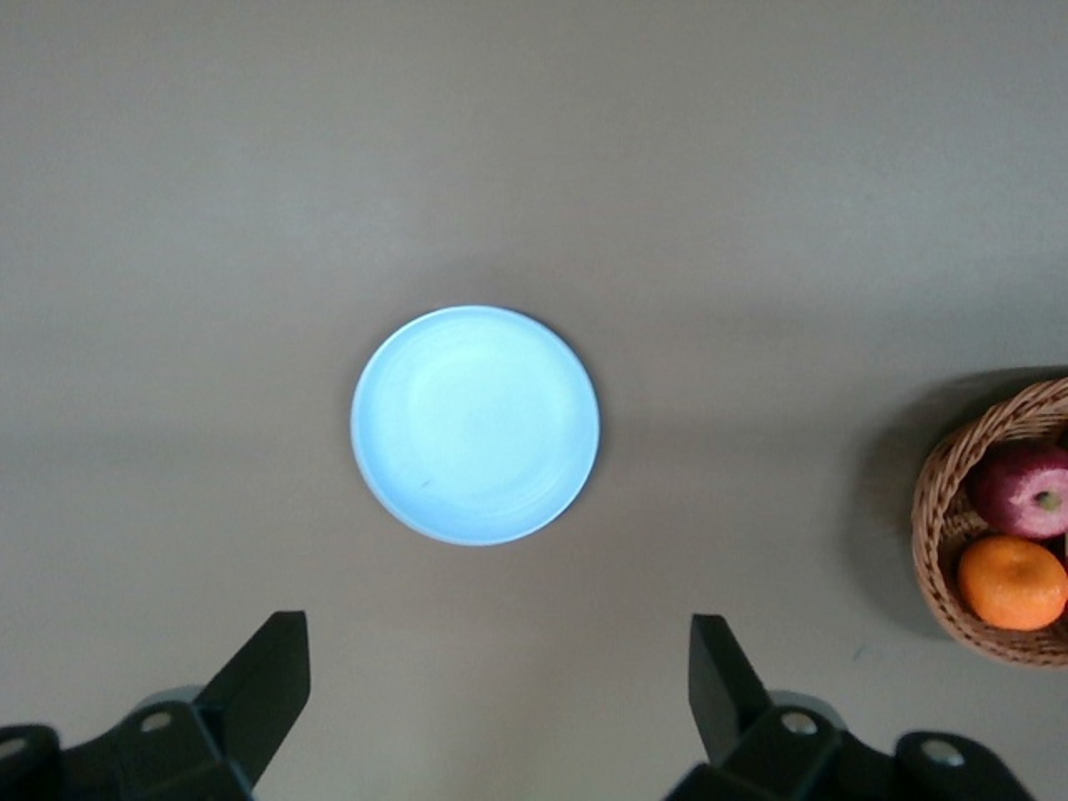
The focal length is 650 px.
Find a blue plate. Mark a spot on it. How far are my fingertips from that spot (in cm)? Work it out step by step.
Where the fingertips would meet: at (498, 652), depth ≈ 16.4 cm
Blue plate: at (476, 424), depth ≈ 54.2 cm
Ahead = object depth − fingertip depth = 54.2 − 16.4 = 37.8 cm
Right of the fingertips ≈ -4.2 cm
Down from the fingertips ≈ -4.8 cm
Distance = √(ahead² + right² + down²) = √(37.8² + (-4.2)² + (-4.8)²) = 38.3 cm
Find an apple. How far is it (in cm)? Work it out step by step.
Position in the image: (1028, 491)
Opposite edges: (1013, 441), (1013, 534)
Size in the image = 534 − 441 = 93 px
Physical size ≈ 7.0 cm
Distance = focal length × physical size ÷ size in the image = 650 × 7.0 ÷ 93 = 48.9 cm
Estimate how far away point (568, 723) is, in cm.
61.2
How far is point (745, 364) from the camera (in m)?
0.533
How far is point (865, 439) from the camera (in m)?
0.547
